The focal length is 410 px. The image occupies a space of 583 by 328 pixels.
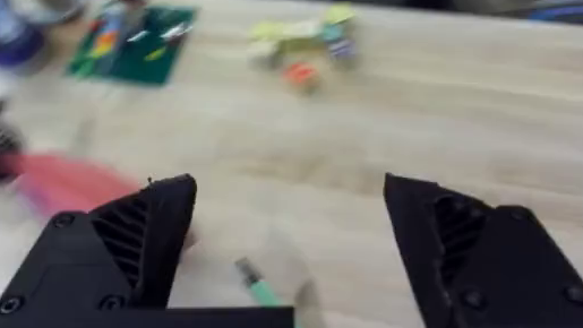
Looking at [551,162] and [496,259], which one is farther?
[551,162]

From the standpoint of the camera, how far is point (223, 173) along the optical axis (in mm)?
519

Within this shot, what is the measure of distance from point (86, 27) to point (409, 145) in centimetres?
53.3

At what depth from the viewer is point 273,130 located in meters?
0.54

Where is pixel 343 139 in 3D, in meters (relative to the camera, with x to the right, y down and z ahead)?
(0.066, -0.031, 0.527)

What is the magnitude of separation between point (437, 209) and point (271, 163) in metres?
0.38

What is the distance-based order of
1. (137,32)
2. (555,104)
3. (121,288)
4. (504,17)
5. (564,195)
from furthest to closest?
(504,17), (137,32), (555,104), (564,195), (121,288)

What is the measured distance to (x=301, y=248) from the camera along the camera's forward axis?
1.538 ft

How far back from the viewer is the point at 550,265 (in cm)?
11.6

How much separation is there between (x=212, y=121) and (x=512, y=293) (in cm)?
48.6

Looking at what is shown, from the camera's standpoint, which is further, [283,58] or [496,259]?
[283,58]

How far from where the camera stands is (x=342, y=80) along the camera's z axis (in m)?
0.57

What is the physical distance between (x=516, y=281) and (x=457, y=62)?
51.7 cm

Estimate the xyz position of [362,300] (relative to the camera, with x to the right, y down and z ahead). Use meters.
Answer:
(0.074, 0.143, 0.438)

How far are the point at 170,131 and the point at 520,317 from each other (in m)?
0.51

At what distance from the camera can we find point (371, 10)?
628 mm

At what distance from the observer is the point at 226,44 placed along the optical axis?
2.027ft

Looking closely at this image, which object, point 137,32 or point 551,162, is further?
point 137,32

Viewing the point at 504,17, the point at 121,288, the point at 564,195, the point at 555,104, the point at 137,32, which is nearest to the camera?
the point at 121,288

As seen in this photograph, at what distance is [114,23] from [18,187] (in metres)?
0.25

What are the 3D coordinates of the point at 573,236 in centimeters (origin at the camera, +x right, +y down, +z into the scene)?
(30.3, 7.8, 44.9)

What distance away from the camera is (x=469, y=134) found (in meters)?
0.52

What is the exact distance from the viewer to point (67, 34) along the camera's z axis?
2.145 ft
